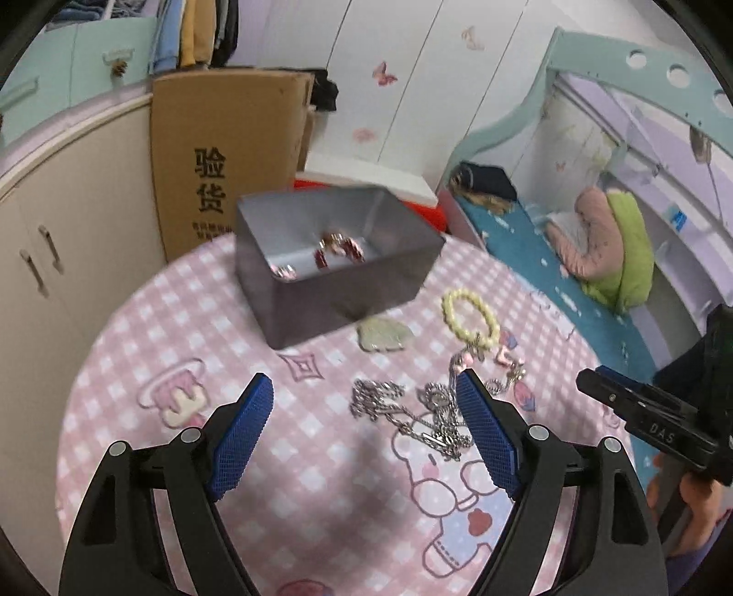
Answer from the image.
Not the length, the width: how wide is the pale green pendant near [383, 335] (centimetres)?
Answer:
I'd say 2.9 cm.
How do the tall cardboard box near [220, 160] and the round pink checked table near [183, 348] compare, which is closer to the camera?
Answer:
The round pink checked table, I think.
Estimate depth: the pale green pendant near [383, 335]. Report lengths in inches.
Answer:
The depth is 8.5 in.
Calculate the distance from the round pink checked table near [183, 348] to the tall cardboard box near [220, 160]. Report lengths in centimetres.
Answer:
About 70.9 cm, straight-line.
